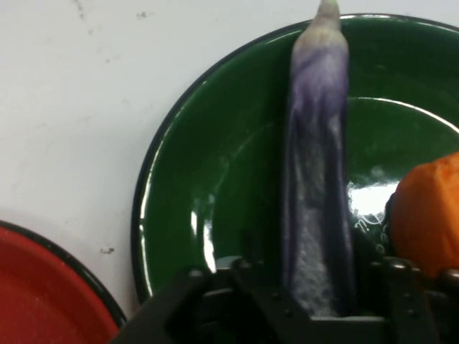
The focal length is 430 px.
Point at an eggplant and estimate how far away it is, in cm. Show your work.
Location: (318, 105)
Edges: (284, 159), (344, 157)
Apparent size = √((344 − 284)² + (159 − 157)²) = 60 px
Real size ≈ 2.8 cm
Depth = focal length × real size / apparent size = 430 × 2.8 / 60 = 20.1 cm
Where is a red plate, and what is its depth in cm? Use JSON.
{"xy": [53, 301], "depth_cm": 21.1}
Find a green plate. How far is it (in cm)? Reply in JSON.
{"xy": [208, 190], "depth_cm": 23.6}
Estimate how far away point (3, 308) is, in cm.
22.2
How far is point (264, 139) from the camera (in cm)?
24.9
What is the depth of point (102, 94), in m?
0.276
